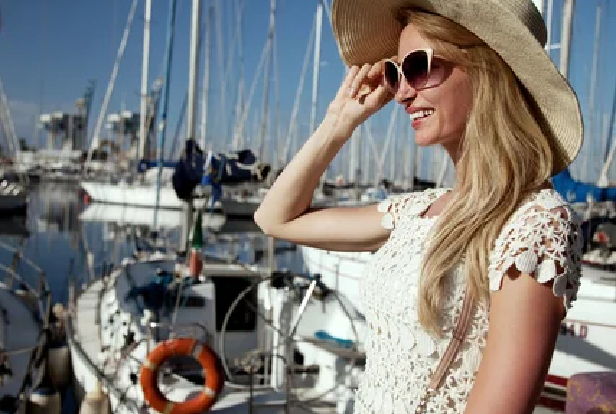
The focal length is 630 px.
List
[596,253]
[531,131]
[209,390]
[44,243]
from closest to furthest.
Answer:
[531,131] < [209,390] < [596,253] < [44,243]

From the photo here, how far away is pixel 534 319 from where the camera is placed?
1.00 m

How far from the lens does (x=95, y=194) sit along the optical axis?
4986 centimetres

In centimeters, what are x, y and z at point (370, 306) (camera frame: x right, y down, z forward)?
(13, 21, 131)

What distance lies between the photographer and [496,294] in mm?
1038

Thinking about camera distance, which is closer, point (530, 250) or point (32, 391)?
point (530, 250)

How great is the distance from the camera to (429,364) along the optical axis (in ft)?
3.85

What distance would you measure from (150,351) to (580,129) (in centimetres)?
522

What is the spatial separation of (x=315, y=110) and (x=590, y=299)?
24751 mm

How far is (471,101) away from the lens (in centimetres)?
129

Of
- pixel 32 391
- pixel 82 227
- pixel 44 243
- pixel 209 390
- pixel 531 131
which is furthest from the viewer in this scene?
pixel 82 227

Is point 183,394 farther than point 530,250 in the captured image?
Yes

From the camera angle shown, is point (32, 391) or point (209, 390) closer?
point (209, 390)

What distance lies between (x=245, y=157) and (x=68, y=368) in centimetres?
506

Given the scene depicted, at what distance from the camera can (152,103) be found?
23956 millimetres

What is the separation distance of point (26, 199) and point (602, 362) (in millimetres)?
38277

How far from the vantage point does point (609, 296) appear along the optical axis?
32.6 ft

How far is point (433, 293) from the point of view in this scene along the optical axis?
1.12 meters

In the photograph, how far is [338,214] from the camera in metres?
1.70

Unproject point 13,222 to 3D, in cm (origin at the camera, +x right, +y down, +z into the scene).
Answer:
(-1763, 95, 3744)

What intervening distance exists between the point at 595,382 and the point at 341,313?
479 centimetres

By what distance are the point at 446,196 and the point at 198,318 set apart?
22.0 ft

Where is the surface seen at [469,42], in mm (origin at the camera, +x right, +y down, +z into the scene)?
(333, -339, 1309)
